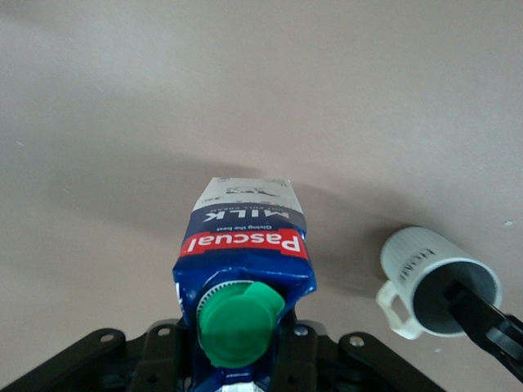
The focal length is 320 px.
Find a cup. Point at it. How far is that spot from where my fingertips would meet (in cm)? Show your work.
Where the fingertips would meet: at (244, 319), depth ≈ 16.4 cm
Cup: at (422, 263), depth ≈ 29.1 cm
Forward = object depth - fingertip depth = 29.1 - 16.4 = 12.7 cm
Right of the fingertips ≈ 15.6 cm
Down from the fingertips ≈ -0.3 cm
Total distance = √(forward² + right² + down²) = √(12.7² + 15.6² + (-0.3)²) = 20.1 cm
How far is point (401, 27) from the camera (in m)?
0.32
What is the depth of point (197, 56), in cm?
33.9
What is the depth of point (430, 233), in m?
0.34
